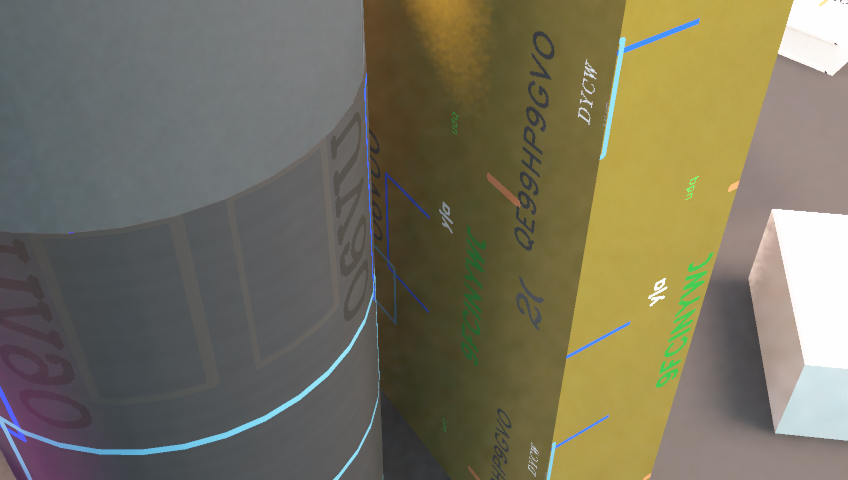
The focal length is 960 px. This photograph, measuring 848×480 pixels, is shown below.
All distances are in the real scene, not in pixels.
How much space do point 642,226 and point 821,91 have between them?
27.3 centimetres

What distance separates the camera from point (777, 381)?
27.8cm

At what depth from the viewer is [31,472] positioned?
6.47 inches

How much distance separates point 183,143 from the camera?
11.4 cm

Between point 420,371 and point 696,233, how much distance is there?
9.5 centimetres

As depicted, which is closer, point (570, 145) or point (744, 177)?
point (570, 145)

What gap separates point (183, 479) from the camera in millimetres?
157

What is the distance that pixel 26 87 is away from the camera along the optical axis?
0.339ft

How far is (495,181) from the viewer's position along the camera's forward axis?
18.1 cm

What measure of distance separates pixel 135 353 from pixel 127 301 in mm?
11

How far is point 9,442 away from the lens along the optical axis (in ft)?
0.526

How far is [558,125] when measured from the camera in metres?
0.156

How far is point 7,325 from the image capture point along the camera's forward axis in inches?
5.18

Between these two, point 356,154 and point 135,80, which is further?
point 356,154

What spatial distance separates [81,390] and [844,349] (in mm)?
202

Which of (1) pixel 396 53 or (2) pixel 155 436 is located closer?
(2) pixel 155 436

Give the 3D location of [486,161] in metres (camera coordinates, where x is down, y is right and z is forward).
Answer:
(-0.015, 0.012, 0.181)

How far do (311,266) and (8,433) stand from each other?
60 mm

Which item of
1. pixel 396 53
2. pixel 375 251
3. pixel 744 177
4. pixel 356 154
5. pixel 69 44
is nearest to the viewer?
pixel 69 44

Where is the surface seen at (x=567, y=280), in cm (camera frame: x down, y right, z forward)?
(0.7, 2.6, 17.2)

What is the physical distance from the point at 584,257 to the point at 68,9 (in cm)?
9.6

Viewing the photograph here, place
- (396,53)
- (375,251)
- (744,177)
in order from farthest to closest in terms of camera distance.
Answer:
(744,177) > (375,251) > (396,53)

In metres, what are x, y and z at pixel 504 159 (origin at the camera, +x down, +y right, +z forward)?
(-0.015, 0.015, 0.175)
